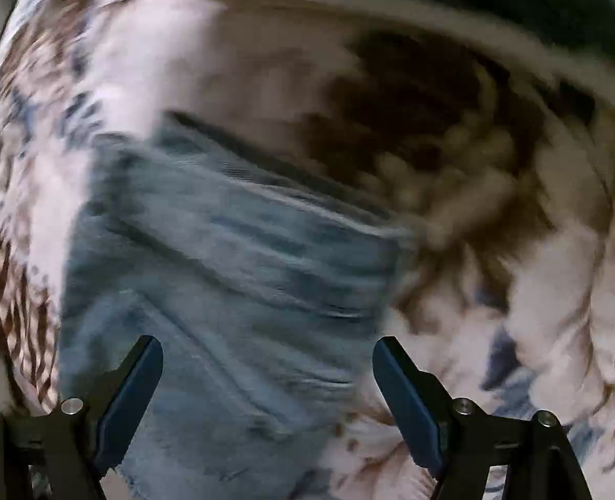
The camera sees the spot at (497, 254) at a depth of 0.144m.
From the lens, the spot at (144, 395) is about 0.085m away.
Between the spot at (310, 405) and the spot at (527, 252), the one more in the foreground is the spot at (527, 252).
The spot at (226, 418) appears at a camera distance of 0.184m.
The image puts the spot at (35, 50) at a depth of 0.243m.
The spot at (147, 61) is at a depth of 0.190m.
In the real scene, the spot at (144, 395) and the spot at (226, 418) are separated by 0.117m, point to point.
